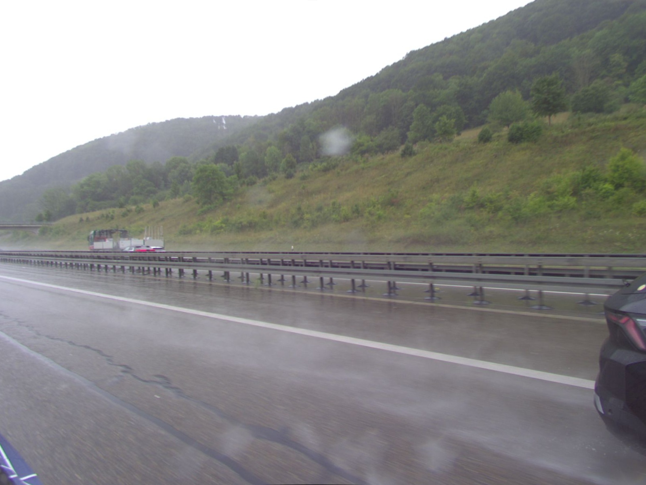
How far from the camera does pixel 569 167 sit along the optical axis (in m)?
40.9

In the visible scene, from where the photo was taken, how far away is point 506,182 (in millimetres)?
42657

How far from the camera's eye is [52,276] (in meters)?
9.78

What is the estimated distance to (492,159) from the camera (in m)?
50.4

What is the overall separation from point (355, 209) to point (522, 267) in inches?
1467

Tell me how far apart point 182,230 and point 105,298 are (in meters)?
58.6

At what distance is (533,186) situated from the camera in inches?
1565

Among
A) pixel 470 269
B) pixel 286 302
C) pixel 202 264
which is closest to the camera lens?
pixel 470 269

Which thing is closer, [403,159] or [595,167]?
[595,167]

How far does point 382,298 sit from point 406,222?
3031 cm

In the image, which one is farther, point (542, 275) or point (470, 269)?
point (470, 269)

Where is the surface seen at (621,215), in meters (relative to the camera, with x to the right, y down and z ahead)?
(21.40, -1.91, 29.38)

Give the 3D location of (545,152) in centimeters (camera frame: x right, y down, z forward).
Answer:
(2565, -1013, 4702)

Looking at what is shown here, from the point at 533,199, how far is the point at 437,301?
27785 mm

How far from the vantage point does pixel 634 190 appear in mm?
29819

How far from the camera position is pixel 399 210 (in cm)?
4583

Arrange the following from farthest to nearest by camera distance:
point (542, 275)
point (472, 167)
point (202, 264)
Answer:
point (472, 167) > point (202, 264) > point (542, 275)

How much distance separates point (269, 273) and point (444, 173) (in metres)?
42.1

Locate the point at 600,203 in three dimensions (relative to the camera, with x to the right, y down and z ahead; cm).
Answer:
(2176, -296, 3203)

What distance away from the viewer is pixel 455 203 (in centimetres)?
4146

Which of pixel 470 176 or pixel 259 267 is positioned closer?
pixel 259 267

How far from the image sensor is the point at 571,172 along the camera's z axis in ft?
130

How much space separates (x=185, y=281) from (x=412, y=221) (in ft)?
91.3
